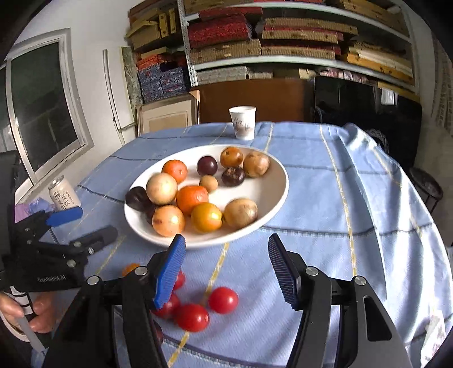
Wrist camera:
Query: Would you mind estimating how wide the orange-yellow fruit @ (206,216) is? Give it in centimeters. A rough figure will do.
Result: The orange-yellow fruit @ (206,216): about 3 centimeters.
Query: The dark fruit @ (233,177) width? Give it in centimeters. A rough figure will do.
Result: It's about 4 centimeters across.
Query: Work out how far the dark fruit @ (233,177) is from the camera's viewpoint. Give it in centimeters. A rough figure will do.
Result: Its depth is about 27 centimeters.
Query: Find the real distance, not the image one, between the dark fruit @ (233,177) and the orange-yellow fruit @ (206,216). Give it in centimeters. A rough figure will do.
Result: Around 10 centimeters, point to point.
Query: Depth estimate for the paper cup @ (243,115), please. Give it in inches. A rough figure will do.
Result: The camera is 16 inches from the paper cup @ (243,115).
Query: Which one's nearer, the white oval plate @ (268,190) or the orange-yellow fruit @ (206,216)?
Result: That would be the orange-yellow fruit.
